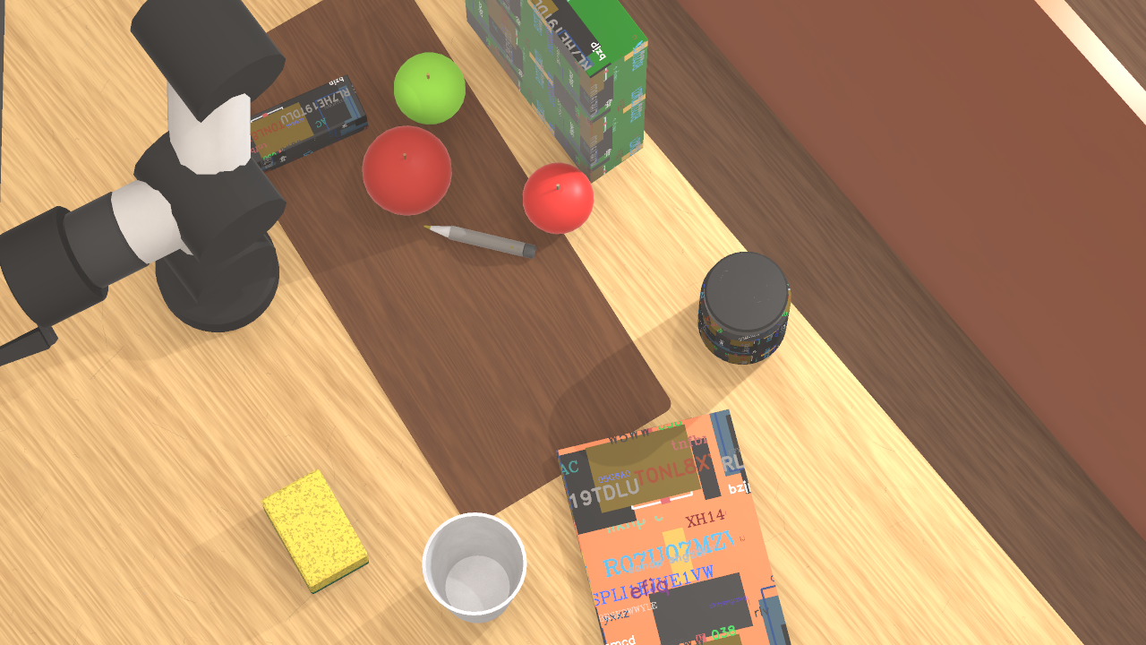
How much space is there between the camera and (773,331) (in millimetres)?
3461

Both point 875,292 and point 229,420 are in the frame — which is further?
point 875,292

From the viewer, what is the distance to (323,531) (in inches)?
136.52

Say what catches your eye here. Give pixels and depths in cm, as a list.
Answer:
- sponge (315, 531): 346.8 cm
- marker (485, 240): 355.8 cm

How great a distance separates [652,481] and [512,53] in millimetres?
397

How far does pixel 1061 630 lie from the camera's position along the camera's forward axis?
3.478 meters

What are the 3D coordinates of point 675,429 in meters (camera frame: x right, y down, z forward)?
(0.090, 0.094, 3.514)

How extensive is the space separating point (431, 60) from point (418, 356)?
10.40 inches

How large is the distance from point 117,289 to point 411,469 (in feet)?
1.019

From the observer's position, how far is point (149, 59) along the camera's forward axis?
11.873 ft

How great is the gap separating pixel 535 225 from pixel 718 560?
13.37 inches

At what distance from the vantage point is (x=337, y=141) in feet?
11.793

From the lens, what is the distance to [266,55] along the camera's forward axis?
3018 mm

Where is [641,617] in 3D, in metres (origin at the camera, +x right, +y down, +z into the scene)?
(0.059, 0.256, 3.470)

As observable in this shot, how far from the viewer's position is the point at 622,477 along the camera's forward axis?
11.493 ft

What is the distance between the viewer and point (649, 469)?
11.499 feet

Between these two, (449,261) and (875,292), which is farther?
(875,292)

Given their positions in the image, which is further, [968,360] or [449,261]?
[968,360]
